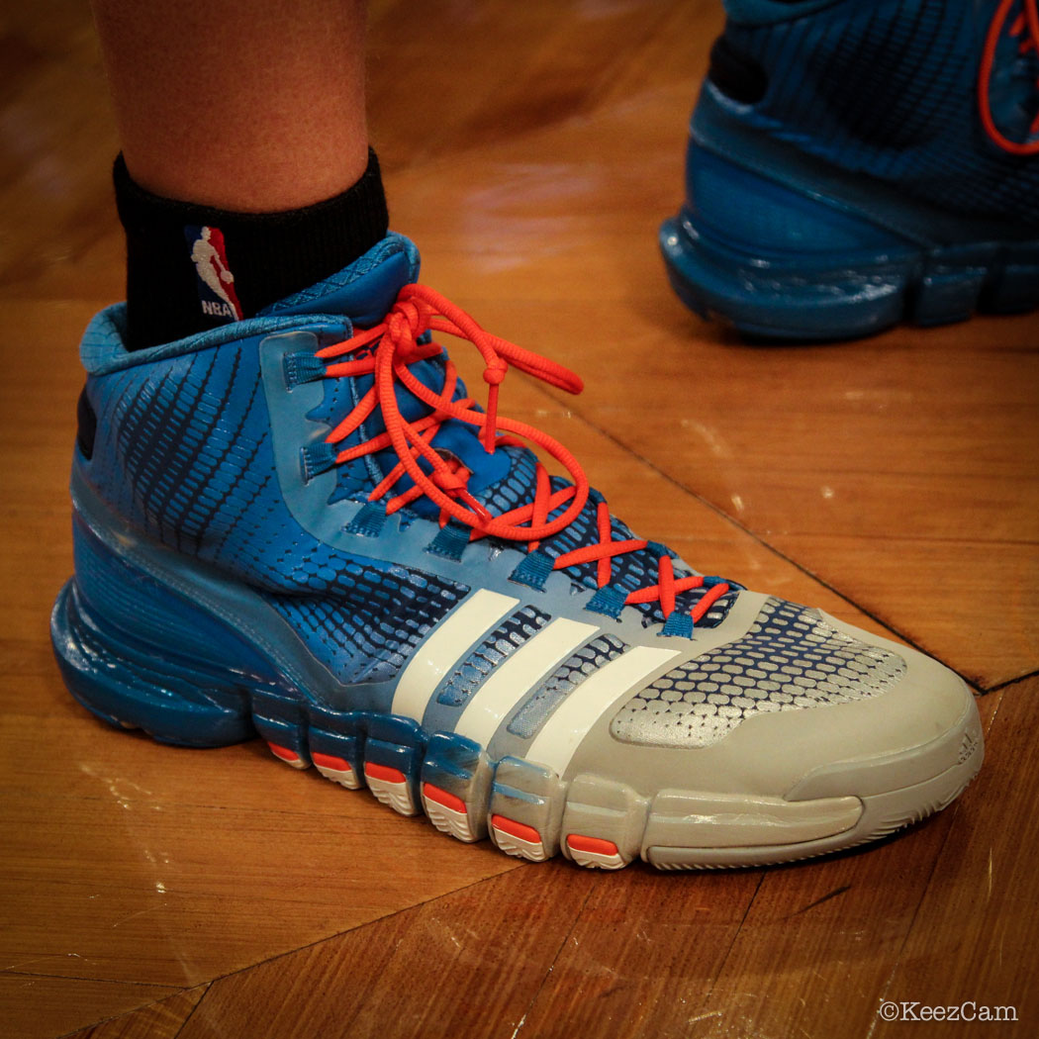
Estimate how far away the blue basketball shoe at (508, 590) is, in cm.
89.3
